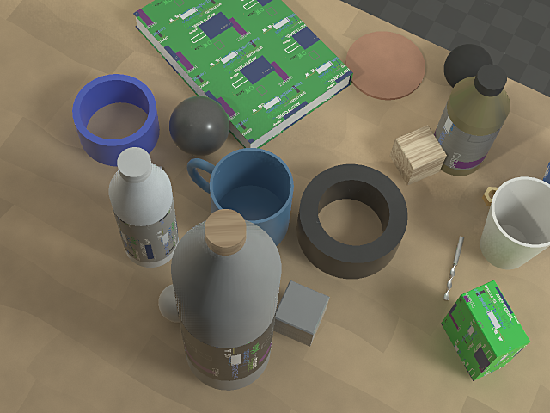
**Question:** The cube at pixel x=300, y=312 is how far from the book at pixel x=246, y=60? In millimeters, please. Number only.
**Answer:** 317

**Question:** Estimate the camera's range to the book at pixel x=246, y=60. In millimeters, please. Number only.
**Answer:** 1038

**Question:** Distance from camera: which is greater, the surface at x=268, y=60 or the cube at pixel x=300, y=312?
**Answer:** surface at x=268, y=60

**Question:** Q: distance between the ball at pixel x=198, y=126 and the surface at x=41, y=88? In millimeters, please. Number only.
**Answer:** 215

